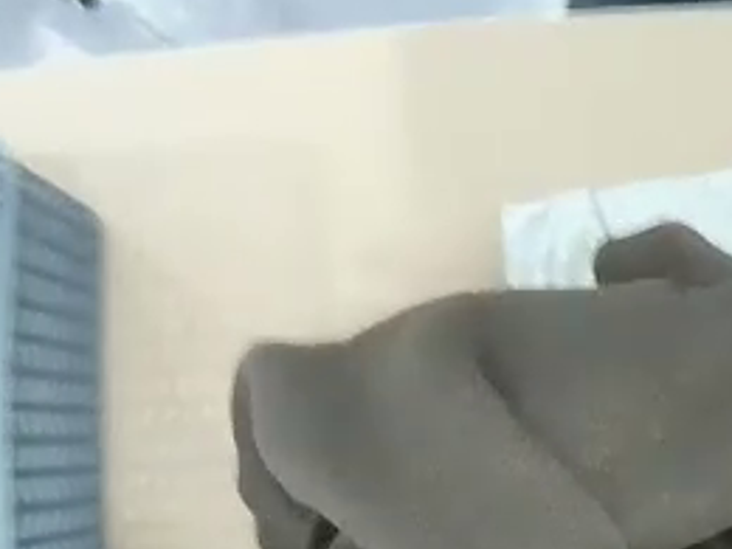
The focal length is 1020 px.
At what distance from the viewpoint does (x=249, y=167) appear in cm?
59.5

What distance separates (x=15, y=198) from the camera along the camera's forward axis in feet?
1.607

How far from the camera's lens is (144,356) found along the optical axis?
59.6 centimetres

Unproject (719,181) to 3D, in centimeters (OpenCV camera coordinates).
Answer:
(18.5, -4.9, 51.1)

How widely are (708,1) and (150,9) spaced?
108.3 cm

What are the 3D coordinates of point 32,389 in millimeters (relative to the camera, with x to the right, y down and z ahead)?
(-173, 59, 505)

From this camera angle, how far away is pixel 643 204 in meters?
0.521

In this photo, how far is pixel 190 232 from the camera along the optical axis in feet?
1.962

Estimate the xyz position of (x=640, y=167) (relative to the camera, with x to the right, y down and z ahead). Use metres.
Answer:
(0.151, -0.059, 0.548)

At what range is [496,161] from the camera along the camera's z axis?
56.5cm

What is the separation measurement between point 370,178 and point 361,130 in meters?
0.029

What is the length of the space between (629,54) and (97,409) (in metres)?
0.371

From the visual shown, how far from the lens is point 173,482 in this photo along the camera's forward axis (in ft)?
1.916

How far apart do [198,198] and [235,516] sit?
0.186 meters

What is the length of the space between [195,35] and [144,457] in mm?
1113

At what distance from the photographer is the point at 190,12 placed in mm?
1588

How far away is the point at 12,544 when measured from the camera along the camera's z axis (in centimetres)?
47.0
